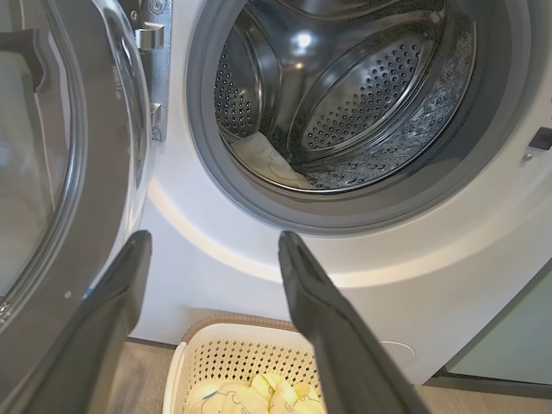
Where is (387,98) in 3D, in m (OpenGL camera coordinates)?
(0.217, 0.214, -0.682)

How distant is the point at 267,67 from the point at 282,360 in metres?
0.518

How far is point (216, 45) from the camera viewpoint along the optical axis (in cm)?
29.8

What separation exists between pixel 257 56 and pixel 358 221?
37.1cm

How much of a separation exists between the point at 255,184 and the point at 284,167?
0.498 feet

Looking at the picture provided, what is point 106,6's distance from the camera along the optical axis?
0.123 metres

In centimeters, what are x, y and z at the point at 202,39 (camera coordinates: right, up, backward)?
(-6.7, 15.8, -29.4)

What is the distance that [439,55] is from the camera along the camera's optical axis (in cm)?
62.9

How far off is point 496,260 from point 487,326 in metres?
0.141

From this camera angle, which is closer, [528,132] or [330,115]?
[528,132]

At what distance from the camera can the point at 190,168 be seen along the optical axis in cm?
37.4

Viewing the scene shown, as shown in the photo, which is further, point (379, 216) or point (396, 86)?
point (396, 86)

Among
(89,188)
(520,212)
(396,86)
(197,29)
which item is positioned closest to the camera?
(89,188)

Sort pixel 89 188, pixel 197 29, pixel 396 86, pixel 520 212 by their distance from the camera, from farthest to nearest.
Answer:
pixel 396 86 > pixel 520 212 > pixel 197 29 > pixel 89 188

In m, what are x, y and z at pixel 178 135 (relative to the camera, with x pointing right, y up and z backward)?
(-0.108, 0.079, -0.349)

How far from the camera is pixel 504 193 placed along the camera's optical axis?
16.28 inches

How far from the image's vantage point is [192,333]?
450 millimetres

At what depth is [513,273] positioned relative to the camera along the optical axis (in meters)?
0.466

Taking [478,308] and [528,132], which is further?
[478,308]

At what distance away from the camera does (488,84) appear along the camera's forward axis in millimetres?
369

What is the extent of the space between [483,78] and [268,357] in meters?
0.471

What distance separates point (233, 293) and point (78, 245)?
0.279 m

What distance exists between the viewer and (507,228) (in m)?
0.424
